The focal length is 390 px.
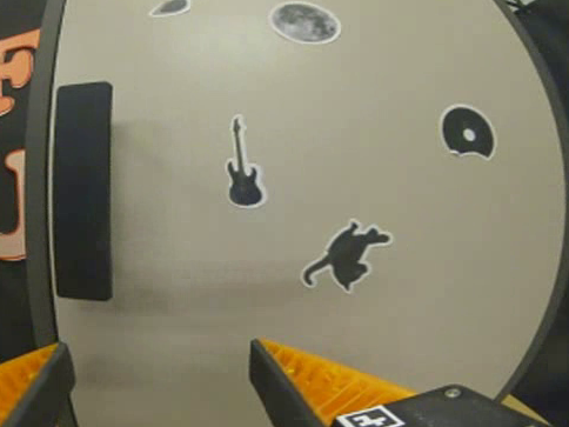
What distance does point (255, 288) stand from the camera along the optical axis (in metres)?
0.235

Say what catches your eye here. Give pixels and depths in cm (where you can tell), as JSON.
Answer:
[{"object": "cabinet door", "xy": [306, 324], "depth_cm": 24.3}, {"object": "handle", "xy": [82, 191]}, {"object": "guitar", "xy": [240, 174], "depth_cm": 23.1}, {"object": "cat", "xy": [347, 254], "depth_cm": 24.5}]

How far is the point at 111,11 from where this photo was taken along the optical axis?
0.698 ft

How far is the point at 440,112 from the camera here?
0.260 metres

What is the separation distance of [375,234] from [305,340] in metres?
0.092

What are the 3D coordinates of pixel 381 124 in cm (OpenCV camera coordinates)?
(7.1, -6.8, 24.9)

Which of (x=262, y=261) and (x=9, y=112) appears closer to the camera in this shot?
(x=262, y=261)

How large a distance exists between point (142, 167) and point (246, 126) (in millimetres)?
73

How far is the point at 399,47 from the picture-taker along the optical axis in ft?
0.835

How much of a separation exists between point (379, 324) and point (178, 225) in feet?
0.533

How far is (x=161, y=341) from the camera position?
0.745 ft

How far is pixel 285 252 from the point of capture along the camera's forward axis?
23.7cm

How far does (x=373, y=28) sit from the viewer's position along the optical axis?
0.251 metres

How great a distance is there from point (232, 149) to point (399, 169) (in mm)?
117

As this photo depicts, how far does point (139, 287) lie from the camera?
22.1 centimetres

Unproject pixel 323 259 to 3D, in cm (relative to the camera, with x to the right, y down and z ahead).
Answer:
(2.7, 3.3, 24.2)

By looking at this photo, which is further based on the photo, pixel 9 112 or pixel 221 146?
pixel 9 112
